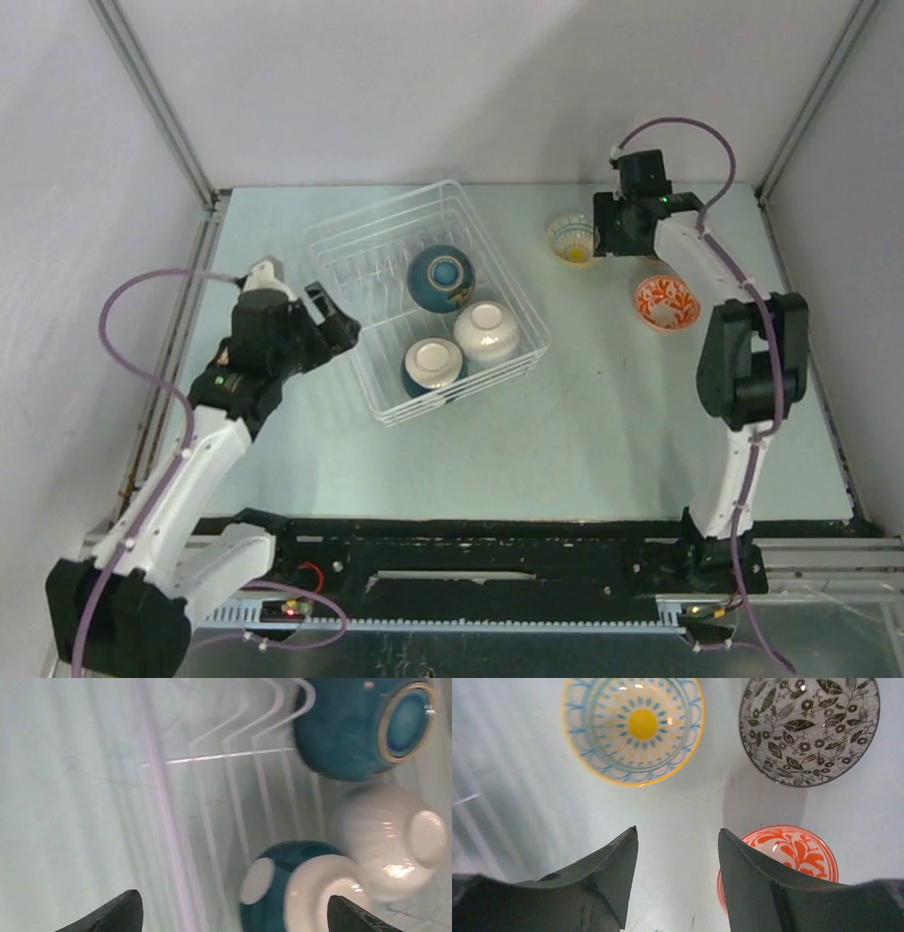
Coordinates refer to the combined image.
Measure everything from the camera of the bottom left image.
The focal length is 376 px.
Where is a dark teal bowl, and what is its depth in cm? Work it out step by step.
Location: (354, 713)
Opposite edges: (302, 714), (434, 714)
Span in pixels = 434 − 302 = 132 px
Physical span ≈ 10.3 cm
Depth = focal length × physical span ÷ span in pixels = 376 × 10.3 ÷ 132 = 29.3 cm
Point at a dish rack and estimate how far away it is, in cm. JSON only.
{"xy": [162, 848], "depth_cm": 30.8}
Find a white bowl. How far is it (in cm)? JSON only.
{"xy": [389, 839], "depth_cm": 32.4}
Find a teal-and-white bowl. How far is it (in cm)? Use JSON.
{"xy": [293, 905], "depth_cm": 27.3}
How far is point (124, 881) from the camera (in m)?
0.293
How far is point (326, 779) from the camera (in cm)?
39.1
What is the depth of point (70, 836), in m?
0.276
